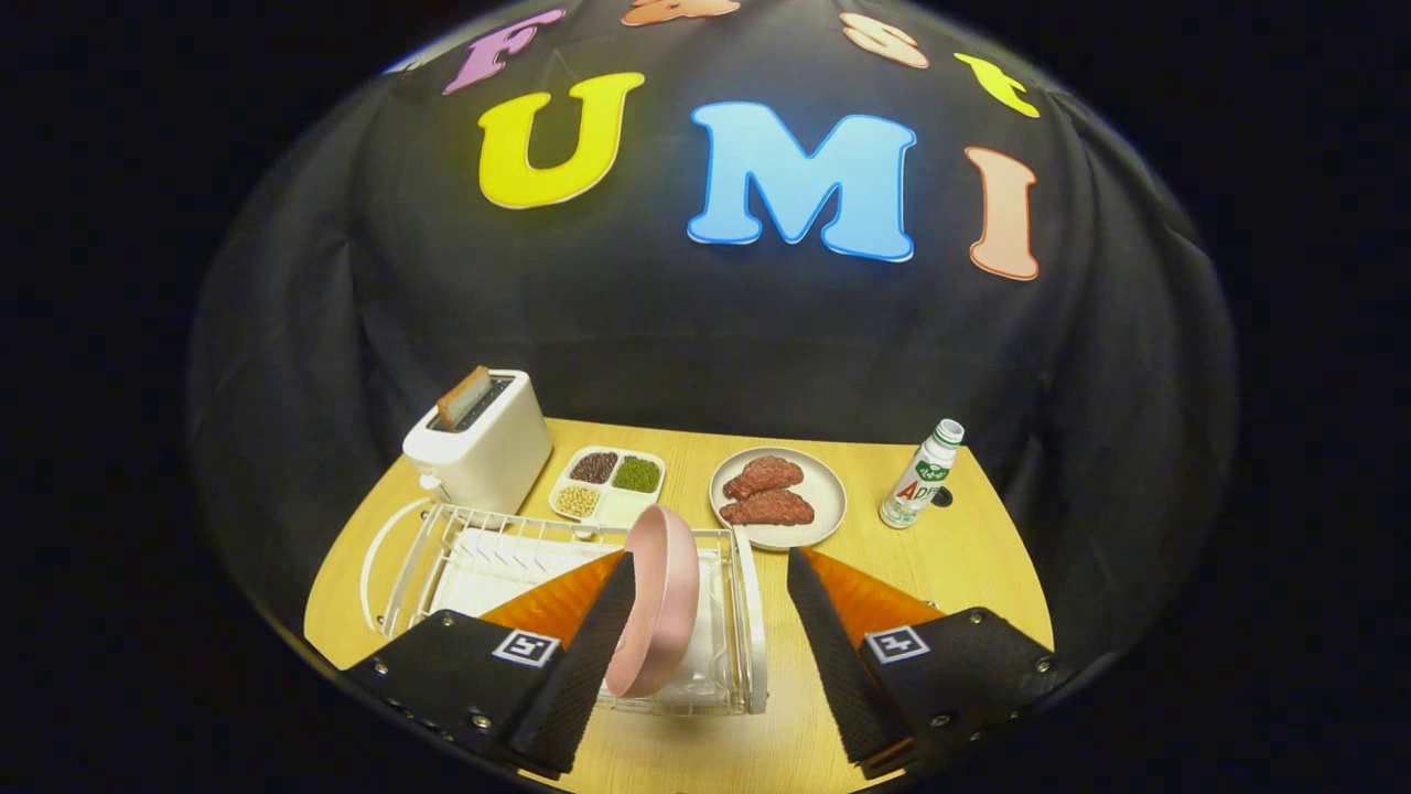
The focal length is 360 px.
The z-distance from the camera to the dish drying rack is 35.9 cm.
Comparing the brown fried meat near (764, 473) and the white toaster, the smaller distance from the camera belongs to the white toaster.
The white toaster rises 17.9 cm from the table.
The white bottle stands 19.8 cm high.
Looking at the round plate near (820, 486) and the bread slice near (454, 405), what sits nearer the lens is the bread slice.
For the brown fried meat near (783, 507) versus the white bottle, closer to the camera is the white bottle.
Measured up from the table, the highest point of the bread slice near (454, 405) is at 19.2 cm.
